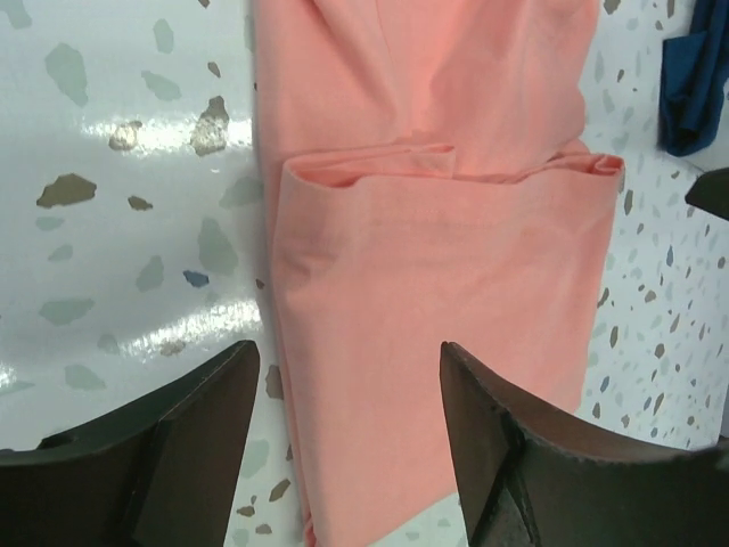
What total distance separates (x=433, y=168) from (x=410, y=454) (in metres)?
0.160

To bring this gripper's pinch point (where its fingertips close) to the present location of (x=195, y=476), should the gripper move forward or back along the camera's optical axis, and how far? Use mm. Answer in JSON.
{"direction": "back", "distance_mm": 54}

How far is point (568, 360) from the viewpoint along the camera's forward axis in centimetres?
30.8

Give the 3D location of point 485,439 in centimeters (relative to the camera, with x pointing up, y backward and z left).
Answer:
(-3.4, -9.3, -2.4)

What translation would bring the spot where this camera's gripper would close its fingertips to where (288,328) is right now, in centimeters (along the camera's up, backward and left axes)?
(0.0, -5.9, 3.1)

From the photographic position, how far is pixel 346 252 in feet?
0.680

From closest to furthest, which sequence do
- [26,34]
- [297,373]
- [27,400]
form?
[26,34], [27,400], [297,373]

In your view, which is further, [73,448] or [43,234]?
[43,234]

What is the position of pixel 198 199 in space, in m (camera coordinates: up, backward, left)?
(0.032, -0.186, 0.073)

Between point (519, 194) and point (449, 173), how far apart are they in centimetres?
4.8

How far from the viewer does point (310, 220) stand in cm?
18.6

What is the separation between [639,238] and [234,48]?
1.180ft

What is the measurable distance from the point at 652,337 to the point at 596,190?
245 mm

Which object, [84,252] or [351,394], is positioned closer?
[84,252]

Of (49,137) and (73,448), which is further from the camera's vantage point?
(49,137)

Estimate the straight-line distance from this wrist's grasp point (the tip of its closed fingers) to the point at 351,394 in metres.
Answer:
0.089

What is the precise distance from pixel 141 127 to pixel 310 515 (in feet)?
0.689

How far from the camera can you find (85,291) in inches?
6.71

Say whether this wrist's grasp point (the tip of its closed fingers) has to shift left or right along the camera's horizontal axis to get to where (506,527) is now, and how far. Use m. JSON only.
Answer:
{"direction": "right", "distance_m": 0.033}

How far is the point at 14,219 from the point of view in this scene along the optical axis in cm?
15.5

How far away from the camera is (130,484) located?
6.8cm

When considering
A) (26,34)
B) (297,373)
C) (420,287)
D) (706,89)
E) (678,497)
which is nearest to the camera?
(678,497)

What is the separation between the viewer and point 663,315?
0.439 meters

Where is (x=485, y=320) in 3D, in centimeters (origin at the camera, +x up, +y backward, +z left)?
(-2.6, -26.5, -6.8)

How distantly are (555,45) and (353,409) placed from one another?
22.9 cm

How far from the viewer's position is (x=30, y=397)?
0.168 metres

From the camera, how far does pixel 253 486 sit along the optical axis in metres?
0.228
